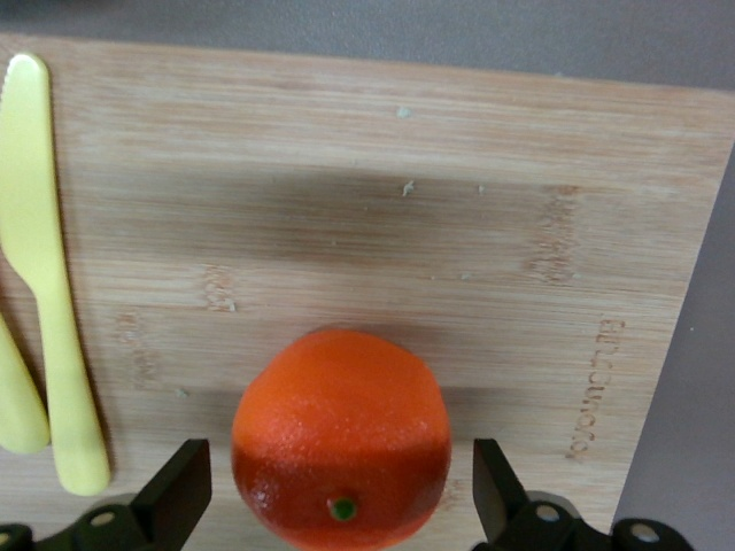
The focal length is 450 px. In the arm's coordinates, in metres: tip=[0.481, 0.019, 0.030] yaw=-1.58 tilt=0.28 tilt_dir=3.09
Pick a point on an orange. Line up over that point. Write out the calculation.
Orange: pixel (341, 436)
Going straight down, the gripper lands at: (343, 448)
Error right in the picture ≈ 0.003 m
Error up in the picture ≈ 0.029 m
Picture right, in the arm's axes = (cos(yaw), sin(yaw)) = (cos(-1.58), sin(-1.58)) = (-0.009, -1.000)
Picture up, in the arm's axes = (-sin(yaw), cos(yaw)) = (1.000, -0.009)
Move = error right · picture right + error up · picture up = 0.003 · (-0.009, -1.000) + 0.029 · (1.000, -0.009) = (0.029, -0.003) m
New position = tip + move = (0.481, 0.019) + (0.029, -0.003) = (0.510, 0.016) m
Distance to move = √(0.029² + (-0.003)²) = 0.029 m
Already lined up (within 0.02 m)? 0.029 ≥ 0.02, so no
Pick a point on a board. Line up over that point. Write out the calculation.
Board: pixel (459, 230)
Going straight down, the gripper lands at: (343, 448)
Error right in the picture ≈ 0.043 m
Error up in the picture ≈ 0.076 m
Picture right, in the arm's axes = (cos(yaw), sin(yaw)) = (cos(-1.58), sin(-1.58)) = (-0.009, -1.000)
Picture up, in the arm's axes = (-sin(yaw), cos(yaw)) = (1.000, -0.009)
Move = error right · picture right + error up · picture up = 0.043 · (-0.009, -1.000) + 0.076 · (1.000, -0.009) = (0.076, -0.044) m
New position = tip + move = (0.481, 0.019) + (0.076, -0.044) = (0.557, -0.025) m
Distance to move = √(0.076² + (-0.044)²) = 0.088 m
Already lined up (within 0.02 m)? 0.088 ≥ 0.02, so no
